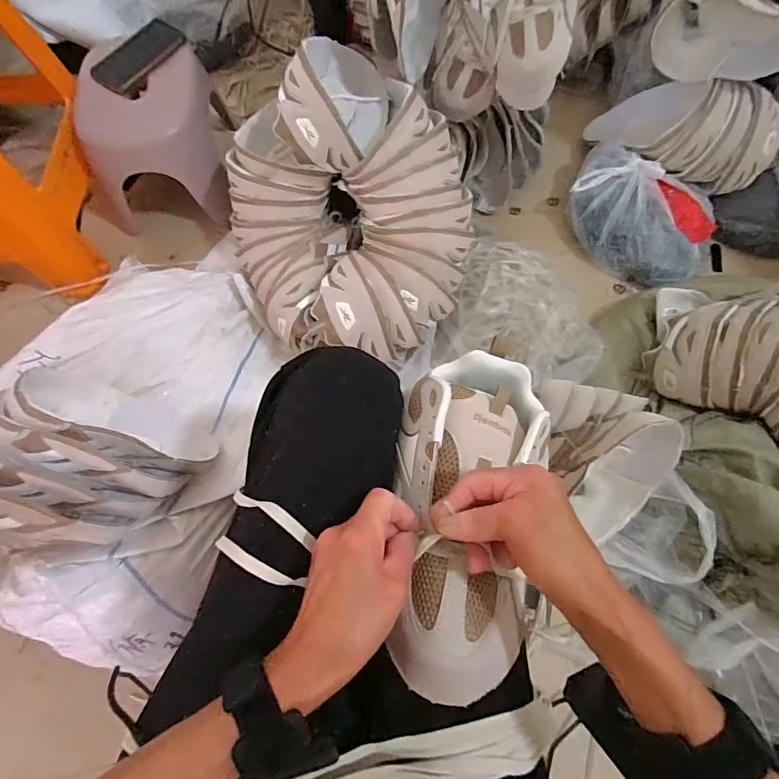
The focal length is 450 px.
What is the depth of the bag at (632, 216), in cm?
81.6
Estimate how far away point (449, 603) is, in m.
0.304
